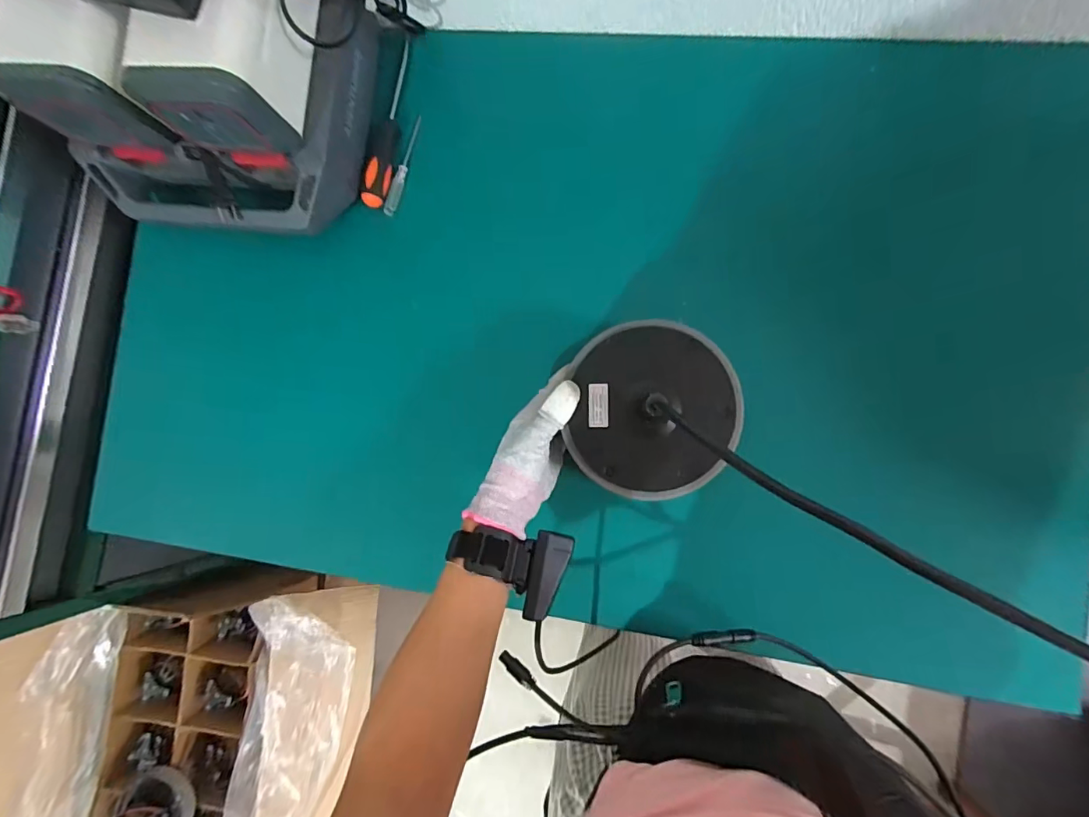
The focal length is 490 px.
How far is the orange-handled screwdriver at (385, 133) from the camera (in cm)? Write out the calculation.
Edge pixels: (406, 36), (373, 209)
Physical size across the view ≈ 19.1 cm
Size in the image = √((406 - 373)² + (209 - 36)²) = 176 px
Distance = focal length × physical size / size in the image = 490 × 19.1 / 176 = 53.2 cm
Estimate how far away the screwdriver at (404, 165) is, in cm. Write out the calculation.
Edge pixels: (420, 117), (388, 216)
Physical size across the view ≈ 11.2 cm
Size in the image = √((420 - 388)² + (216 - 117)²) = 104 px
Distance = focal length × physical size / size in the image = 490 × 11.2 / 104 = 52.8 cm
